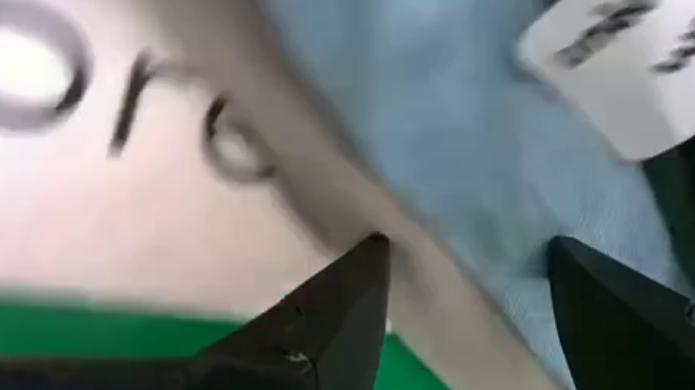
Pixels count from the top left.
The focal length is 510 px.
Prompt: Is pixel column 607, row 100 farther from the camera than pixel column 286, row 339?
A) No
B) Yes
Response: B

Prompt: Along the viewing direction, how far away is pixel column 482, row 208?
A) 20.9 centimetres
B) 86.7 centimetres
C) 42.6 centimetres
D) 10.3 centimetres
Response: D

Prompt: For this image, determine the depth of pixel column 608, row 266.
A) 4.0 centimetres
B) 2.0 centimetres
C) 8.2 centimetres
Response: C

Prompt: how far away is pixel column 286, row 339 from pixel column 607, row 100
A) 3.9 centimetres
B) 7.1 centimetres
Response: B

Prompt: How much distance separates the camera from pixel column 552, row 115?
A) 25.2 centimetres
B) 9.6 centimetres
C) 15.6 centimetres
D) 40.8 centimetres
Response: B

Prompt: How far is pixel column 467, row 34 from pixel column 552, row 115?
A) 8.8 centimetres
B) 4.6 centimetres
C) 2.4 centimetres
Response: C

